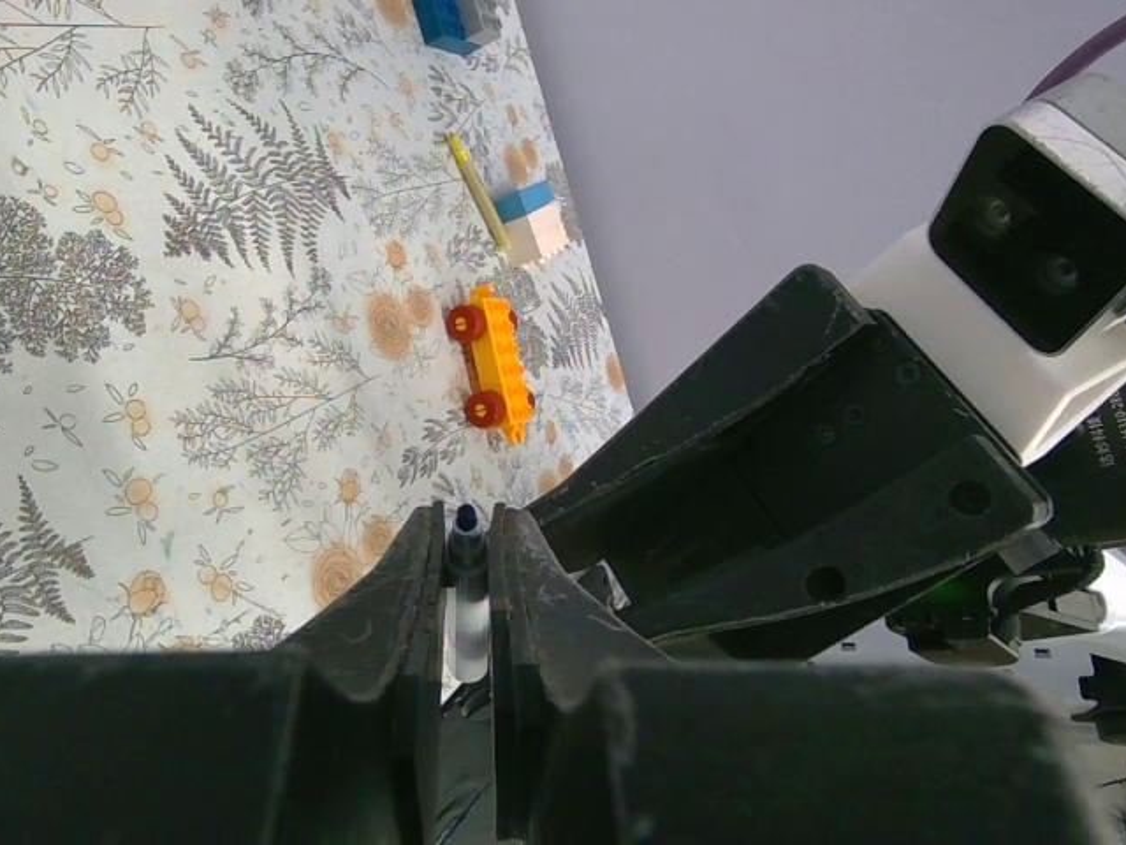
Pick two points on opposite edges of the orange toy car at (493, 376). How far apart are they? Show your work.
Real span ≈ 11.7 cm
Opposite edges: (474, 290), (509, 443)
Apparent span = √((509 − 474)² + (443 − 290)²) = 157 px
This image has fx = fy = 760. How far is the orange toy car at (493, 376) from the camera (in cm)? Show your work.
Depth = focal length × real span / apparent span = 760 × 11.7 / 157 = 56.6 cm
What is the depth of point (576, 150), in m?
0.81
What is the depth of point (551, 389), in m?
0.68
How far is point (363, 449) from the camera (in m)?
0.46
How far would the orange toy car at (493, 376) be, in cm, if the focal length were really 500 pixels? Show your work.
Depth = focal length × real span / apparent span = 500 × 11.7 / 157 = 37.3 cm
